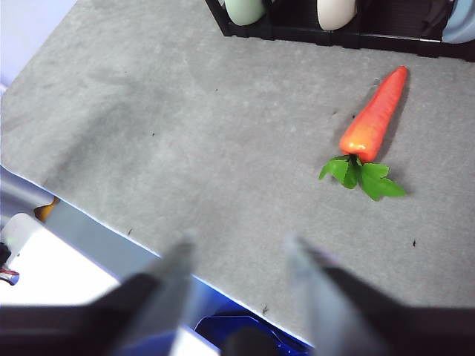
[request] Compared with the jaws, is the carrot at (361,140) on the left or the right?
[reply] Right
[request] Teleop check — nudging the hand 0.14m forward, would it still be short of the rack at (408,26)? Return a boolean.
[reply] True
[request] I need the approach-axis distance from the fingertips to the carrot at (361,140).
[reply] 22.8cm
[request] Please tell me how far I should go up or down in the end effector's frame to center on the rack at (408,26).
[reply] Up 9.7cm
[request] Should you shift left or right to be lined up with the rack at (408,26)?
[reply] Right
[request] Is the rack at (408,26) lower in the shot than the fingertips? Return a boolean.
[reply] False
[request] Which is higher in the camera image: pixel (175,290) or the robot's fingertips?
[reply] The robot's fingertips
